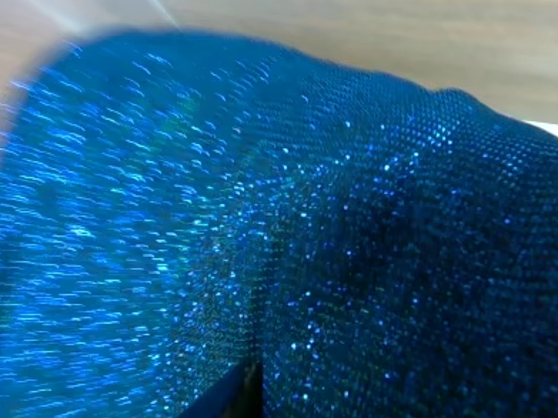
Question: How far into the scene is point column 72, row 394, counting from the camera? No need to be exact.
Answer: 14 cm

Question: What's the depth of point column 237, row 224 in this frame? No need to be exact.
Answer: 12 cm

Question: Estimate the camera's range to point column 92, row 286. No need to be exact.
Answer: 14 cm

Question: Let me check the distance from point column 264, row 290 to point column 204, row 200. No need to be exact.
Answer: 4 cm

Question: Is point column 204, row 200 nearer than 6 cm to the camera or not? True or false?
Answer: false

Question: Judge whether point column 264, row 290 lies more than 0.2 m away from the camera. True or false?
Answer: false

